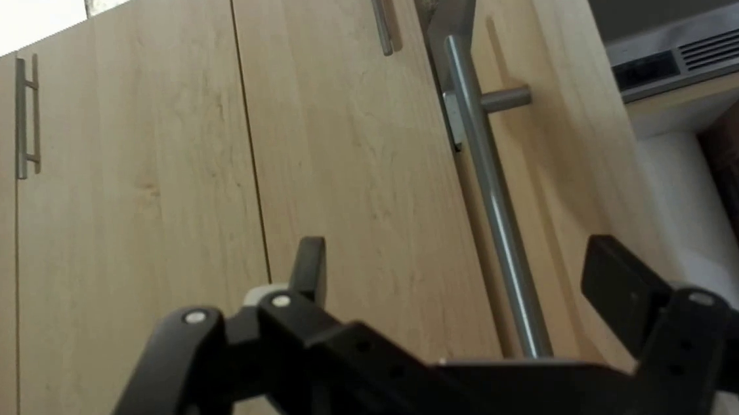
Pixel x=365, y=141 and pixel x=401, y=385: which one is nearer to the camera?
Pixel x=401, y=385.
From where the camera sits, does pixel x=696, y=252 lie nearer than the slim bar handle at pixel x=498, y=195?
No.
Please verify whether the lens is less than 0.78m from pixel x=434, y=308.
Yes.
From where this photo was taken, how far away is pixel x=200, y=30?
0.689m.
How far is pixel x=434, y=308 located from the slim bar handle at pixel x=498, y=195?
0.336m.
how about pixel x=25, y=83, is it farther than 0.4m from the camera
Yes.
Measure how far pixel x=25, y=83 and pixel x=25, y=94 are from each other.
0.018m.
